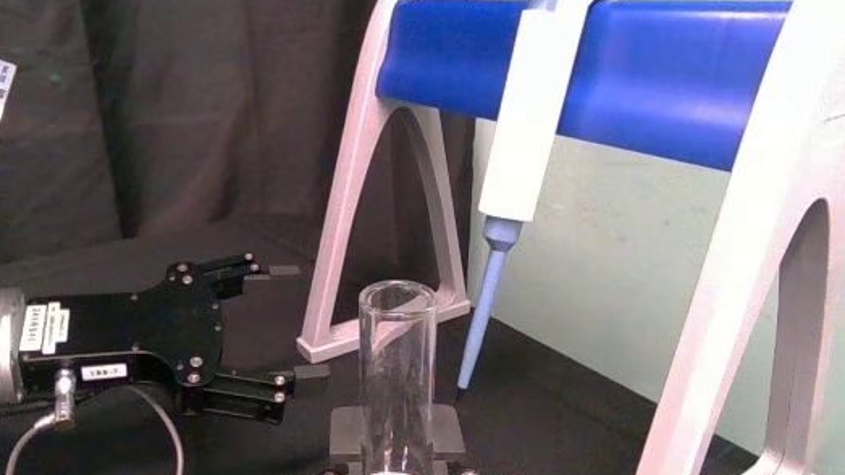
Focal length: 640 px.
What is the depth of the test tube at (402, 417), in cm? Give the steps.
Physical size ≈ 1.5 cm
Endpoints: (364, 417), (430, 417)
Apparent size = 430 − 364 = 66 px
Depth = focal length × physical size / apparent size = 640 × 1.5 / 66 = 14.5 cm
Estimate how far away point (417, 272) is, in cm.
92.0
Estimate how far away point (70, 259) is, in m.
0.695
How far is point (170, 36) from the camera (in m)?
0.716
